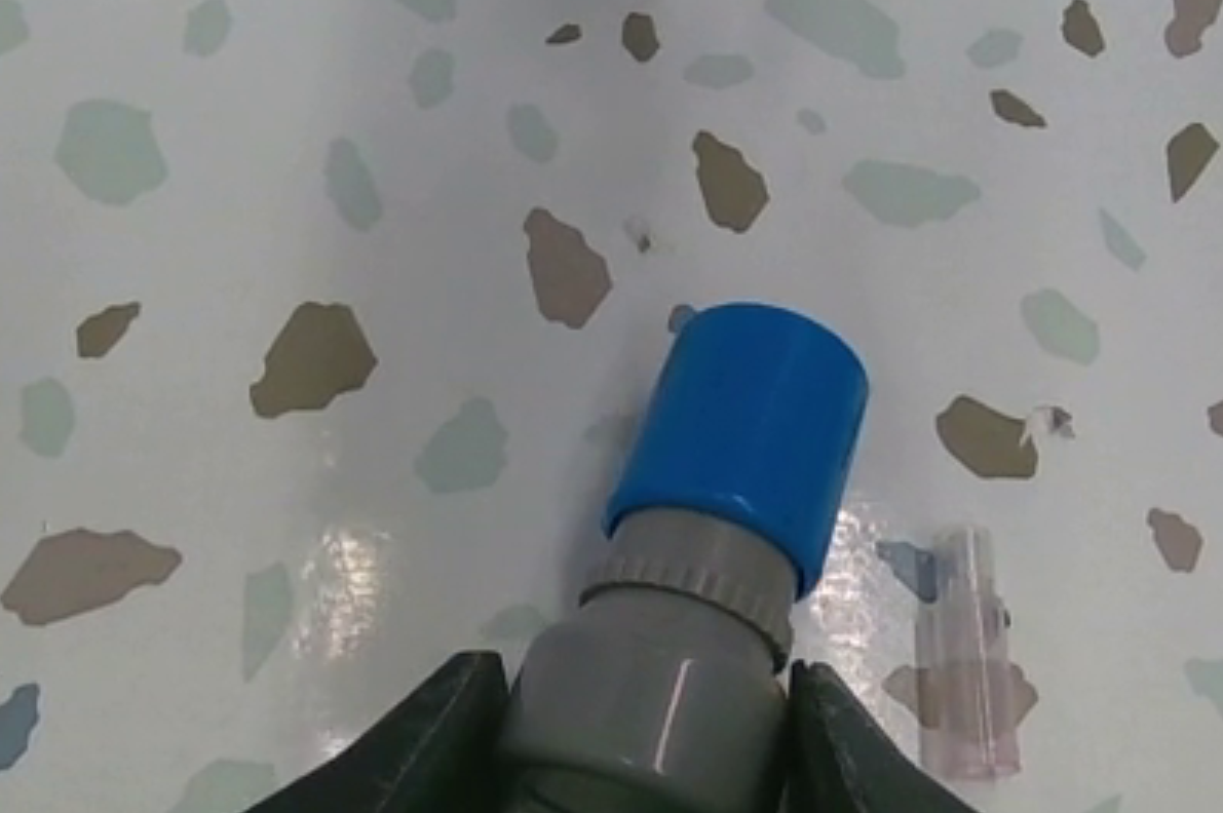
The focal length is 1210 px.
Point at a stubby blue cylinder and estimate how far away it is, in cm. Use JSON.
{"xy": [759, 401], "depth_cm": 14.2}
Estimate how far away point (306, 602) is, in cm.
15.5
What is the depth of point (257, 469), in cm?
16.1
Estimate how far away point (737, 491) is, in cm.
13.6
